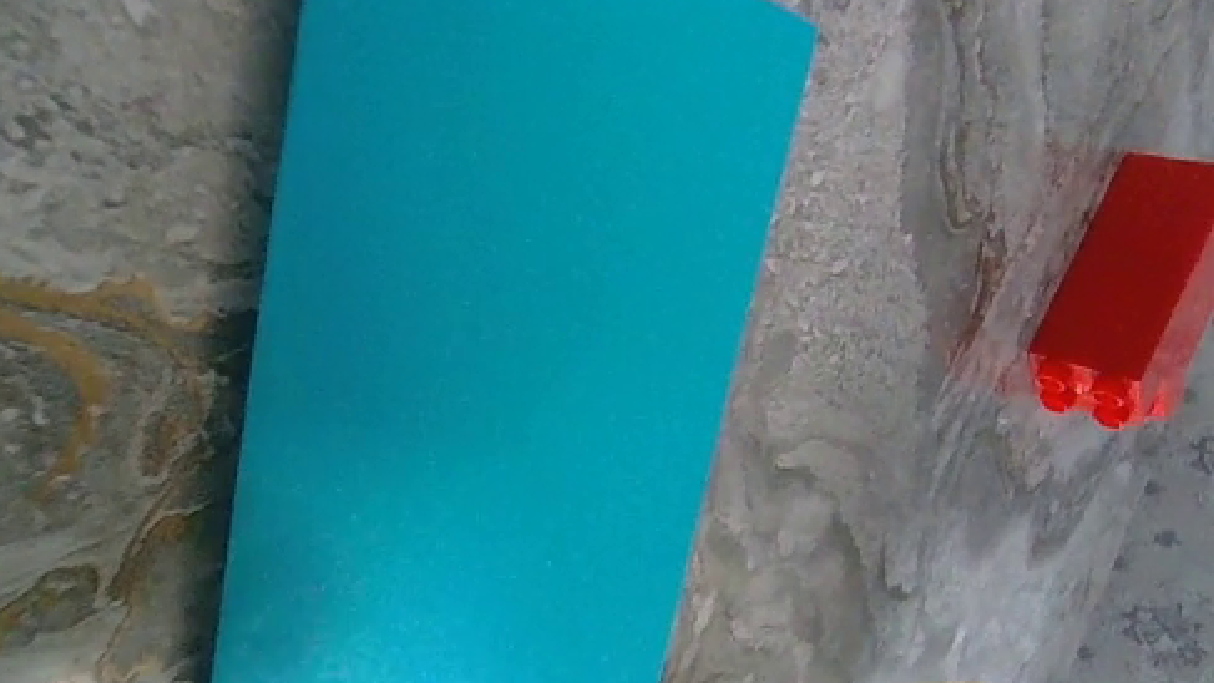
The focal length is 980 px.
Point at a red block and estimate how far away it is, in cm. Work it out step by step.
Location: (1115, 342)
Edges: (1089, 412), (1189, 159)
Size in pixels = √((1189 - 1089)² + (412 - 159)²) = 272 px
Real size ≈ 8.4 cm
Distance from the camera = focal length × real size / size in pixels = 980 × 8.4 / 272 = 30.3 cm
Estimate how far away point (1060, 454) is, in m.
0.37
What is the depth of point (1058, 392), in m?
0.30
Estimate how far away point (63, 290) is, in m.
0.08
